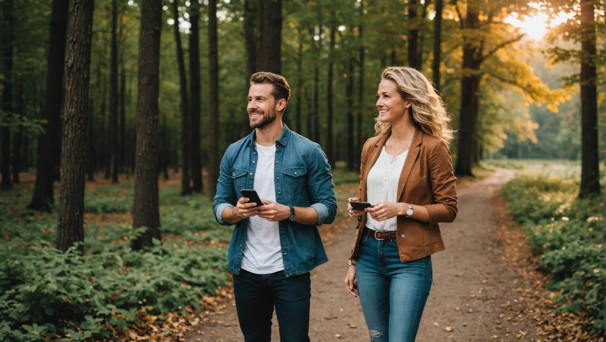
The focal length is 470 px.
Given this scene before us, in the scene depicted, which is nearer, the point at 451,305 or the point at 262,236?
the point at 262,236

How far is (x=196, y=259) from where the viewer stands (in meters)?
7.75

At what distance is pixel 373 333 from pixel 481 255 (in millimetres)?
7441

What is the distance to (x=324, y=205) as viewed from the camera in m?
3.07

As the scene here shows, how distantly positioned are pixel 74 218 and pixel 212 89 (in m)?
8.64

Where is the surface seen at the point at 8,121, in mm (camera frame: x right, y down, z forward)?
(-7517, -1267, 11953)

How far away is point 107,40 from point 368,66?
1610cm

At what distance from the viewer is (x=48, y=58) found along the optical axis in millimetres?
12648

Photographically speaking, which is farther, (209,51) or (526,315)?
(209,51)

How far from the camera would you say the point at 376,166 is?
3152mm

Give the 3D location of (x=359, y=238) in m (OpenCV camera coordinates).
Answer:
(0.37, 0.45, 3.10)

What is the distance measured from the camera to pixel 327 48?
29641 mm

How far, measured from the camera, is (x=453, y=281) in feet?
26.2

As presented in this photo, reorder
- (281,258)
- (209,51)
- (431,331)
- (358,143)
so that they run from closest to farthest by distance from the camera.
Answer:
(281,258) < (431,331) < (209,51) < (358,143)

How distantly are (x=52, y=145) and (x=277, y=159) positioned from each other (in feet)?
40.4

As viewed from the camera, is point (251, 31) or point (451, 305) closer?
point (451, 305)

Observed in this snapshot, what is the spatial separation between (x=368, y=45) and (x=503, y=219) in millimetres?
9892

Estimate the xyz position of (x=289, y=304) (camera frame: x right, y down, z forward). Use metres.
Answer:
(-0.09, 0.85, 2.98)

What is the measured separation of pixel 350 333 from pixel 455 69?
2370 cm

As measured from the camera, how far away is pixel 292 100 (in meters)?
31.0

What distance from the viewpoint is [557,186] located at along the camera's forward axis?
19.4 m

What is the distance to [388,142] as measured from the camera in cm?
323

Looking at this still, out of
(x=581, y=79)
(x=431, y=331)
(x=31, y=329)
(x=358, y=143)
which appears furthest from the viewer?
(x=358, y=143)
